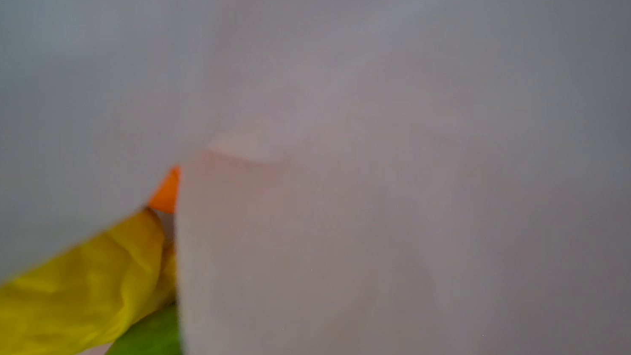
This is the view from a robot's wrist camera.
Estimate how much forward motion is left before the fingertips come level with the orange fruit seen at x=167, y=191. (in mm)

Roughly 41 millimetres

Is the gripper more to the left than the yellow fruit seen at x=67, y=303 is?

No

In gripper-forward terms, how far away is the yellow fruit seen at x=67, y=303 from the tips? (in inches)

Roughly 0.2 inches

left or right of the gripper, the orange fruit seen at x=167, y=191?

Left

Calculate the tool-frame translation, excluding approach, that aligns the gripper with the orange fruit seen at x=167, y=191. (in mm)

Left 76 millimetres / up 32 millimetres

